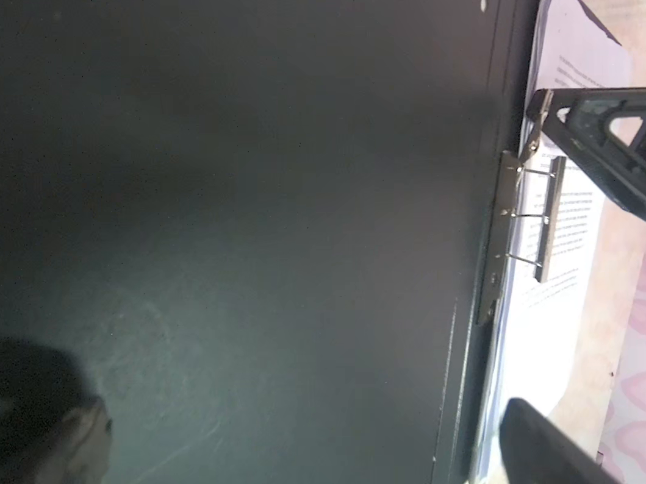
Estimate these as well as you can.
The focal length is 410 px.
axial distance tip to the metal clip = 15.0 centimetres
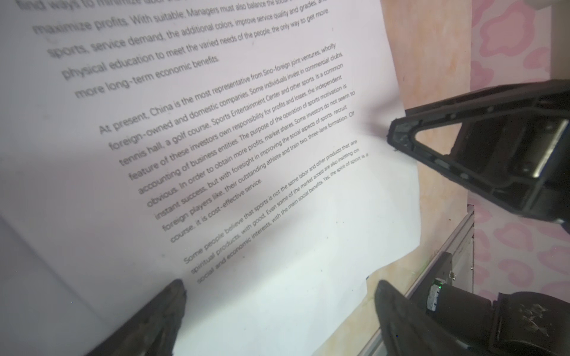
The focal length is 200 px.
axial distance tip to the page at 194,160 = 2.8 centimetres
